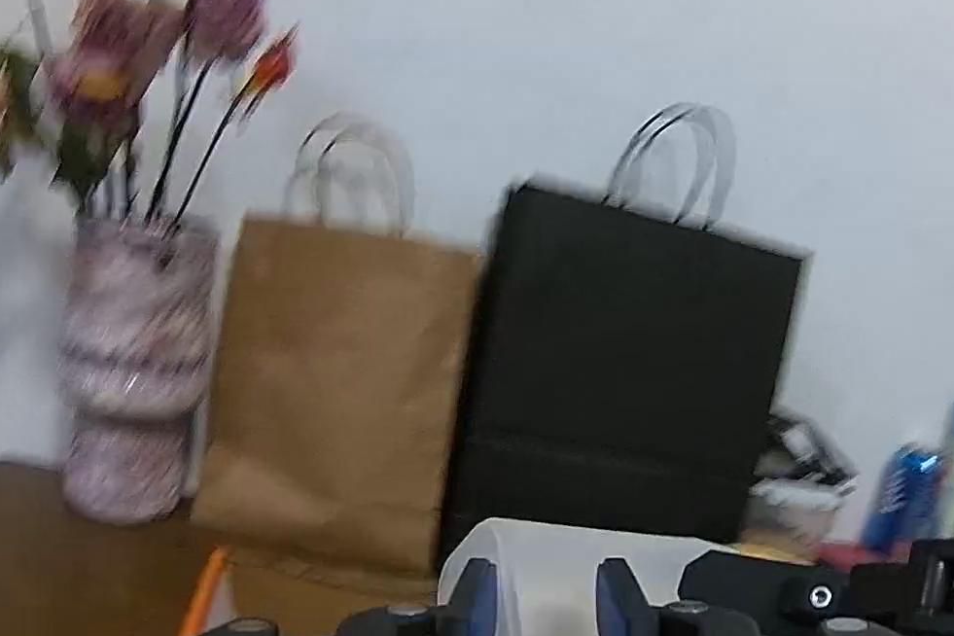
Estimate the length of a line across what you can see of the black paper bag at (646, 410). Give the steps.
Actual span ≈ 26.0 cm
Edge pixels: (462, 368), (765, 438)
Span in pixels = √((765 - 462)² + (438 - 368)²) = 311 px
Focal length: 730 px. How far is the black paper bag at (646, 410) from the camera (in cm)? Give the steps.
Depth = focal length · actual span / span in pixels = 730 · 26.0 / 311 = 61.0 cm
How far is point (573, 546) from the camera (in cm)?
16.0
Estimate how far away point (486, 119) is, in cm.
60.1
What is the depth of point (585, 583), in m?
0.152
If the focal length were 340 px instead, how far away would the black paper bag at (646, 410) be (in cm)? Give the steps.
Depth = focal length · actual span / span in pixels = 340 · 26.0 / 311 = 28.4 cm
